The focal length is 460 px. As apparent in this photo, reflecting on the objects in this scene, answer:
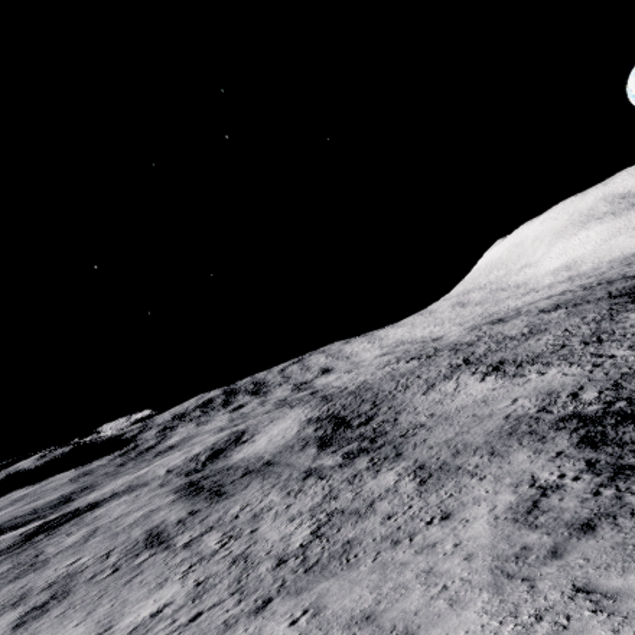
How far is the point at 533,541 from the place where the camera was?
10.6 m

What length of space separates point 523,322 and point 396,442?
162ft

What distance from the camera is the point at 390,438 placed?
1486 inches

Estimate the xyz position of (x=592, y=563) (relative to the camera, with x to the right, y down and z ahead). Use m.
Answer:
(4.80, 4.41, 8.41)

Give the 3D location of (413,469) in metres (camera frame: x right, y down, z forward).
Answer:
(4.99, 8.29, 24.77)

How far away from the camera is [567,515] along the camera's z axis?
38.8 feet

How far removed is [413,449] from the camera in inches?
1183

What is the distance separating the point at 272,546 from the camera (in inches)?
757

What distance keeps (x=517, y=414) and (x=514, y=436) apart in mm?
5919

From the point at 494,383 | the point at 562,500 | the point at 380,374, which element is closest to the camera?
the point at 562,500

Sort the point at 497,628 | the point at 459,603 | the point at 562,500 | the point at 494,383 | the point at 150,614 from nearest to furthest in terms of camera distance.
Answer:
the point at 497,628, the point at 459,603, the point at 562,500, the point at 150,614, the point at 494,383

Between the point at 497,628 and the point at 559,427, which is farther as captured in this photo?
the point at 559,427

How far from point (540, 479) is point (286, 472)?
78.9ft

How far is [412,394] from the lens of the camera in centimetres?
5473

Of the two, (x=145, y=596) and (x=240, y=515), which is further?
(x=240, y=515)

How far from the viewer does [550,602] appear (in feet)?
23.9

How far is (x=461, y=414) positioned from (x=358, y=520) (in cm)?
2073

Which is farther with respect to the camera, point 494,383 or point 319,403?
point 319,403

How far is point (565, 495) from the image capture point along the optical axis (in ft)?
45.4

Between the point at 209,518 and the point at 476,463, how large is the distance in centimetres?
1759

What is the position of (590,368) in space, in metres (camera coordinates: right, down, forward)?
(20.63, 4.22, 37.23)

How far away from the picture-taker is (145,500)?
45.3 metres

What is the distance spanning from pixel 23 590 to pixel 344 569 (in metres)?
26.1
